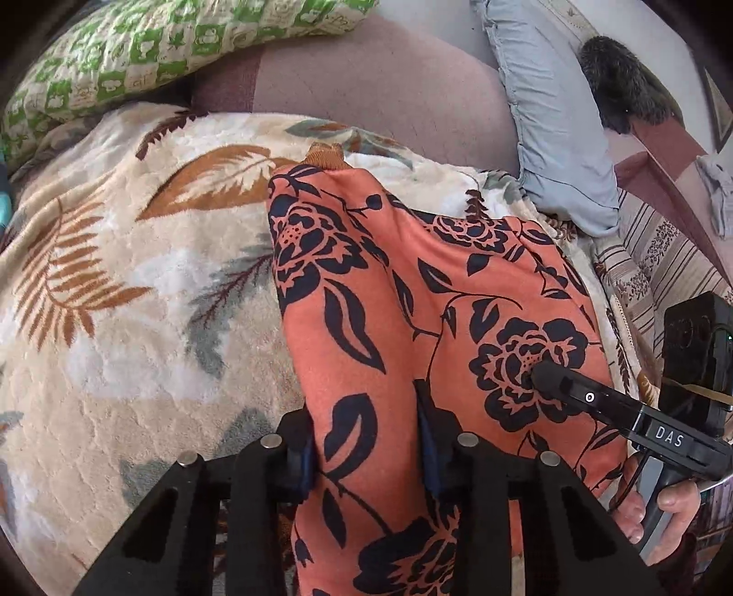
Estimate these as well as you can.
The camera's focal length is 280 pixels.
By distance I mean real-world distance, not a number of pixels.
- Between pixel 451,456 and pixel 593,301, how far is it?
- 0.478 m
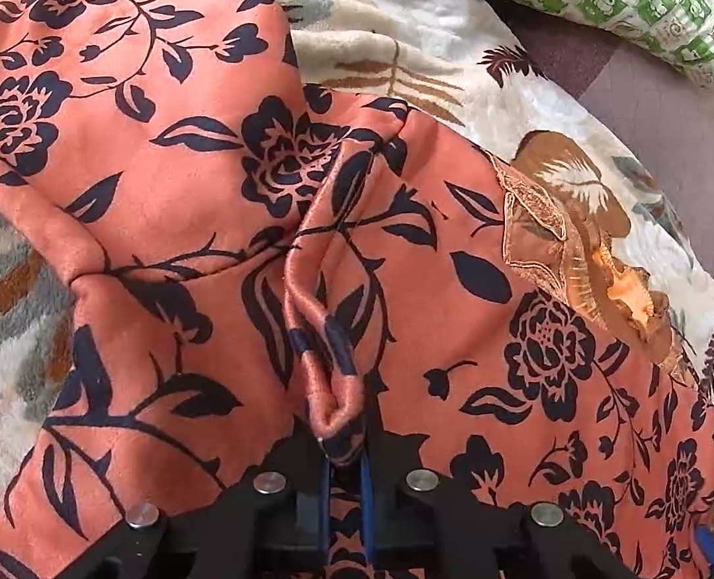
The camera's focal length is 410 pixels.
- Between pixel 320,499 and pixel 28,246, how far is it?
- 0.133 m
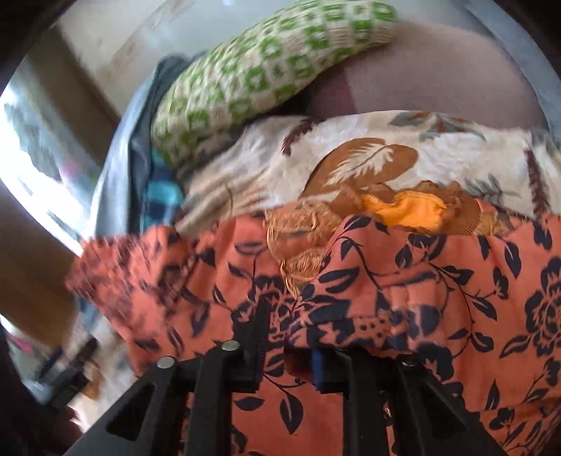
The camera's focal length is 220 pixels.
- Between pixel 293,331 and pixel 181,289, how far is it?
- 0.158 m
